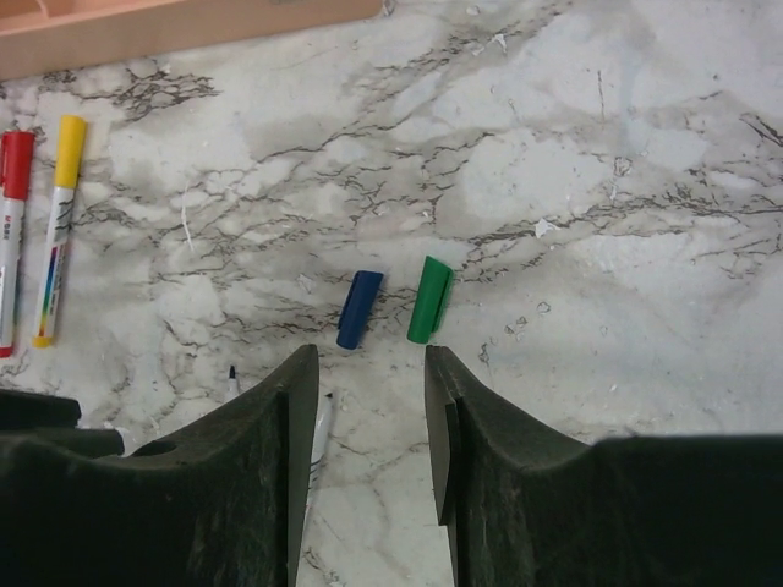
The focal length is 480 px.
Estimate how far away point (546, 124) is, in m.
0.22
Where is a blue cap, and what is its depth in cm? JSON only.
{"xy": [365, 286], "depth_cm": 23.7}
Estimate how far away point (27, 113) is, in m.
0.29
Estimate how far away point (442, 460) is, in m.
0.10
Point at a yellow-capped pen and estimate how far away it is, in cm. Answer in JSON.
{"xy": [71, 125], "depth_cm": 27.7}
